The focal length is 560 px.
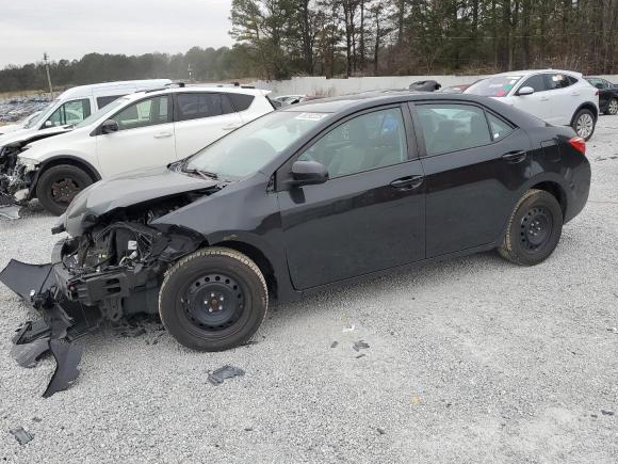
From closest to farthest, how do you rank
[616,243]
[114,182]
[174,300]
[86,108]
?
[174,300] < [114,182] < [616,243] < [86,108]

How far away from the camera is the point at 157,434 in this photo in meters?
2.98

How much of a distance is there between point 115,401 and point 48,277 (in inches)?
63.8

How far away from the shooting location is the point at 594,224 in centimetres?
638

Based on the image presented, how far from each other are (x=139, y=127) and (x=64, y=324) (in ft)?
17.5

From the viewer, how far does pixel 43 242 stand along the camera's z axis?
22.7ft

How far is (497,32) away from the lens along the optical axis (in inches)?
1632

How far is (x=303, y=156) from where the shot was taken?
404 cm

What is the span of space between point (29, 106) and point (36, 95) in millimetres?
21430

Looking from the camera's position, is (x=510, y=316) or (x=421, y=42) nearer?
(x=510, y=316)

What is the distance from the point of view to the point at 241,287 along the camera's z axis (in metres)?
3.81

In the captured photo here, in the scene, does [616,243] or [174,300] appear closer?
[174,300]

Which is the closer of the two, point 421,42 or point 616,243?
point 616,243

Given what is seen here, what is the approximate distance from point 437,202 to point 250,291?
1647 millimetres

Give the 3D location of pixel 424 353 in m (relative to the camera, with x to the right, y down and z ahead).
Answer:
(0.77, 0.81, 3.71)

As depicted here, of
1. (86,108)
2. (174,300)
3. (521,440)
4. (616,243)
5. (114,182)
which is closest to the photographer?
(521,440)

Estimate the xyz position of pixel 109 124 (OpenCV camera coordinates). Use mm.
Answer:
(-2982, -1606, 8318)

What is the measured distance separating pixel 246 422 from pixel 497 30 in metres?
44.0

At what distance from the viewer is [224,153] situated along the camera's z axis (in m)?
4.72

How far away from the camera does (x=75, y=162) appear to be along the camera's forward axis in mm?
8331

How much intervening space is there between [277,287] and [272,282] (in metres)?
0.10

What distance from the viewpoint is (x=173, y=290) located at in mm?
3647

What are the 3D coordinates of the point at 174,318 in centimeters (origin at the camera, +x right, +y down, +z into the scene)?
(-89, 57, 370)
